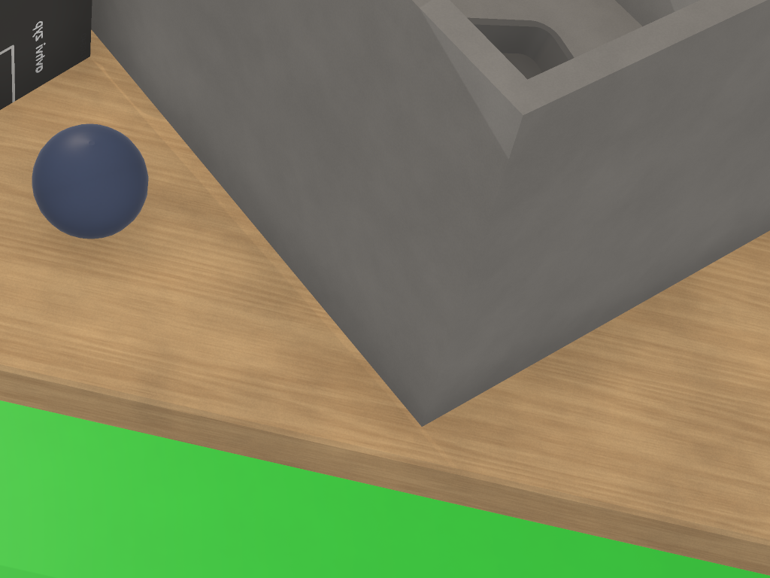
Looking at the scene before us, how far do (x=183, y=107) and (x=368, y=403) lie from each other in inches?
7.48

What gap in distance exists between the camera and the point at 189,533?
1708mm

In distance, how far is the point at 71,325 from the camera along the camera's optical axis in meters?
0.821

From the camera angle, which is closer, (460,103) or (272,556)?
(460,103)

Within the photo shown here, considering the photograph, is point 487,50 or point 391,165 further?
point 391,165

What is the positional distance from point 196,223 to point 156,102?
0.082 meters

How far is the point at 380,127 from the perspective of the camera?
0.734 meters

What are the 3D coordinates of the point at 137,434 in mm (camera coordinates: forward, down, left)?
(1768, 151, 258)

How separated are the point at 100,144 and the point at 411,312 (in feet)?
0.570

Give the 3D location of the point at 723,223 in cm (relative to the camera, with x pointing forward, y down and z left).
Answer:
(87.6, -3.4, -17.4)

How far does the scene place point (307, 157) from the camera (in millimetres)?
799

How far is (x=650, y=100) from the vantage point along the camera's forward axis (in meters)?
0.709

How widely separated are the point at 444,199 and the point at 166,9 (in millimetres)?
220

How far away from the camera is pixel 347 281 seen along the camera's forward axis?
81.9 centimetres

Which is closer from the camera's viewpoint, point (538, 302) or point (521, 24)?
point (538, 302)

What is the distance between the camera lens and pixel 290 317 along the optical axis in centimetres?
84.5

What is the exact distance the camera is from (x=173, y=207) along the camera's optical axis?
875 millimetres
